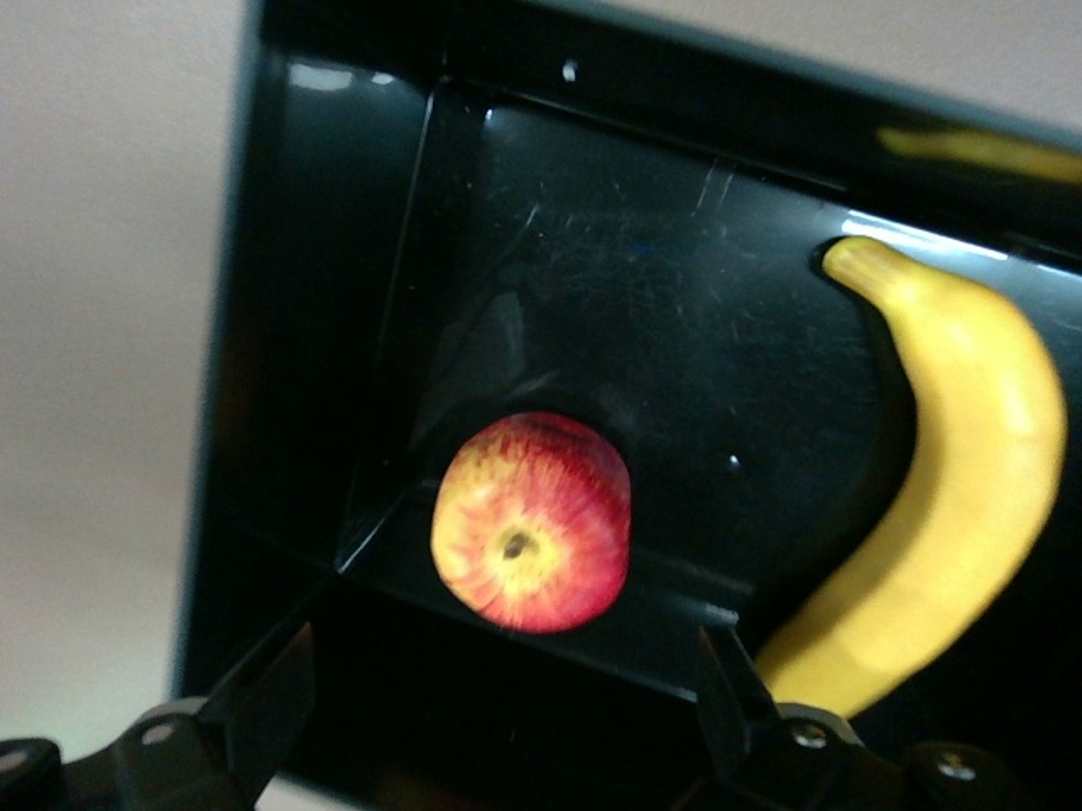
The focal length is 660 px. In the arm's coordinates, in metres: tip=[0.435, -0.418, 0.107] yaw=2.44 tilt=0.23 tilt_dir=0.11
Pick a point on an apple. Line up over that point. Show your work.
Apple: pixel (531, 522)
Where the gripper would land: (537, 571)
Error right in the image ≈ -0.002 m
Error up in the image ≈ 0.016 m
Image right, in the arm's axes = (cos(yaw), sin(yaw)) = (cos(2.44), sin(2.44)) = (-0.764, 0.645)
Image up, in the arm's axes = (-sin(yaw), cos(yaw)) = (-0.645, -0.764)
Move = error right × image right + error up × image up = -0.002 × (-0.764, 0.645) + 0.016 × (-0.645, -0.764) = (-0.009, -0.014) m
Goal = tip + move = (0.435, -0.418) + (-0.009, -0.014) = (0.426, -0.432) m
Distance to move = √((-0.009)² + (-0.014)²) = 0.017 m
Lined up before the move (within 0.02 m)? 0.017 < 0.02, so yes
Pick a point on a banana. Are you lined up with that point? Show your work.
Banana: pixel (957, 472)
Where the gripper would land: (537, 571)
Error right in the image ≈ 0.134 m
Error up in the image ≈ 0.027 m
Image right, in the arm's axes = (cos(yaw), sin(yaw)) = (cos(2.44), sin(2.44)) = (-0.764, 0.645)
Image up, in the arm's axes = (-sin(yaw), cos(yaw)) = (-0.645, -0.764)
Move = error right × image right + error up × image up = 0.134 × (-0.764, 0.645) + 0.027 × (-0.645, -0.764) = (-0.120, 0.066) m
Goal = tip + move = (0.435, -0.418) + (-0.120, 0.066) = (0.315, -0.352) m
Distance to move = √((-0.120)² + 0.066²) = 0.137 m
Lined up (within 0.02 m)? 0.137 ≥ 0.02, so no
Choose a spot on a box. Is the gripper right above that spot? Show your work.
Box: pixel (340, 252)
Where the gripper would land: (537, 571)
Error right in the image ≈ -0.068 m
Error up in the image ≈ 0.099 m
Image right, in the arm's axes = (cos(yaw), sin(yaw)) = (cos(2.44), sin(2.44)) = (-0.764, 0.645)
Image up, in the arm's axes = (-sin(yaw), cos(yaw)) = (-0.645, -0.764)
Move = error right × image right + error up × image up = -0.068 × (-0.764, 0.645) + 0.099 × (-0.645, -0.764) = (-0.012, -0.119) m
Goal = tip + move = (0.435, -0.418) + (-0.012, -0.119) = (0.423, -0.537) m
Distance to move = √((-0.012)² + (-0.119)²) = 0.120 m
Lined up (within 0.02 m)? 0.120 ≥ 0.02, so no
